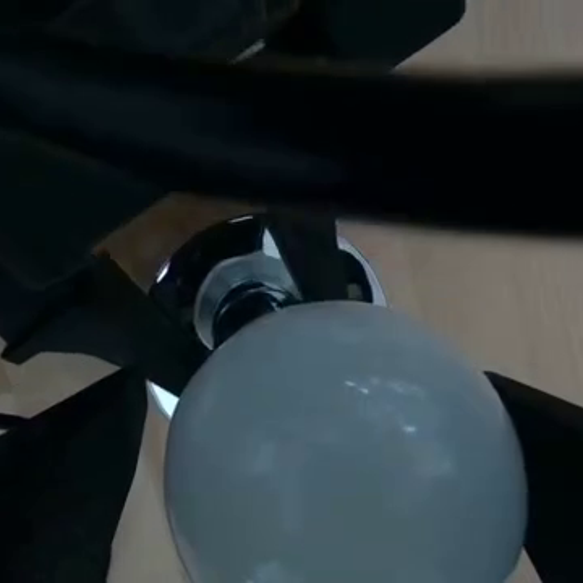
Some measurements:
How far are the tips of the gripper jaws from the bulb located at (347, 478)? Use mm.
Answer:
37
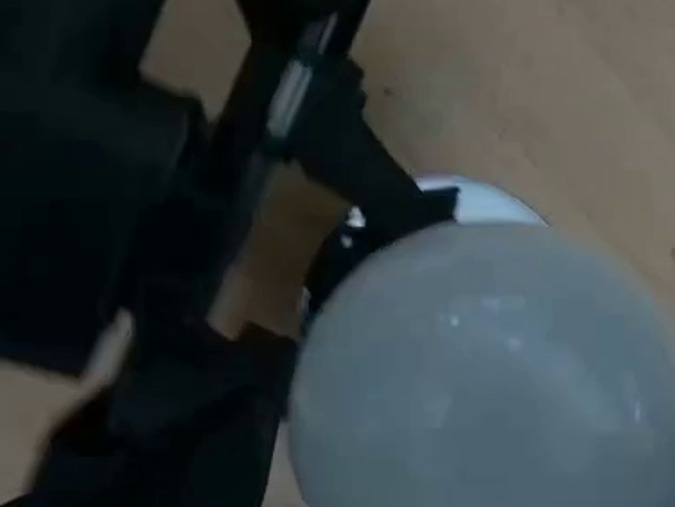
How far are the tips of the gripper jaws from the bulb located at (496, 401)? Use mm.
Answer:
33
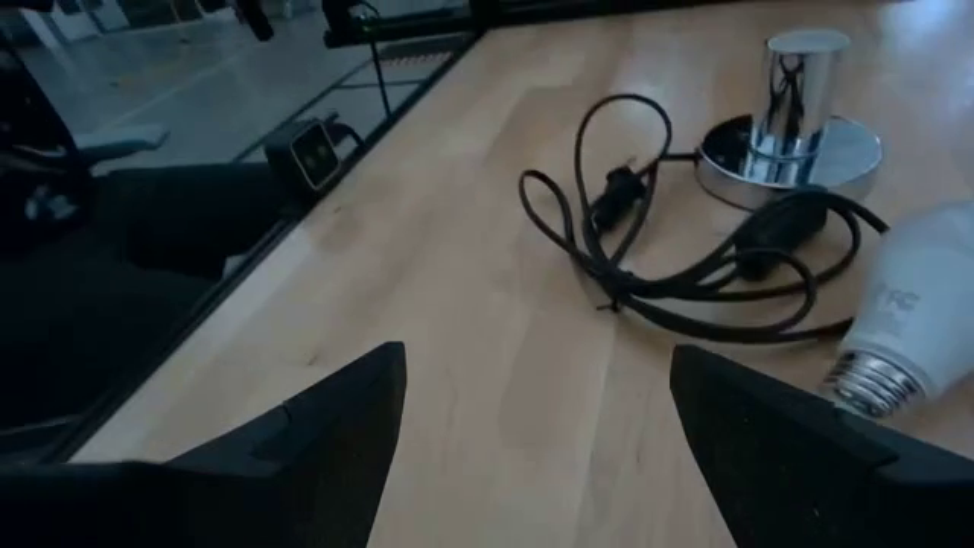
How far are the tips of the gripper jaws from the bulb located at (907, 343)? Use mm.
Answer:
139
